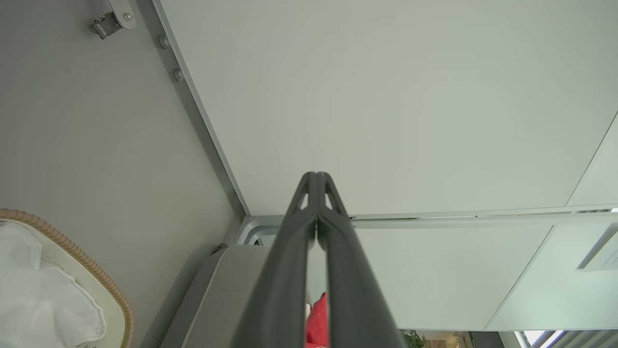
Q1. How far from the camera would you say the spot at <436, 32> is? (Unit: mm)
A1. That's 532 millimeters.

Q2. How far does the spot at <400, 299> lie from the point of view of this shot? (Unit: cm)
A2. About 110.5 centimeters.

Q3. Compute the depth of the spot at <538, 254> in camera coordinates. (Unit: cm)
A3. About 84.6 centimeters.

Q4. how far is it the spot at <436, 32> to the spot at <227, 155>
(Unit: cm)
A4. approx 68.2 centimeters

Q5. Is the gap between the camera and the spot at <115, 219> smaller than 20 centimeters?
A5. no

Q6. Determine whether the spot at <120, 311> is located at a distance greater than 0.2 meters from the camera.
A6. yes

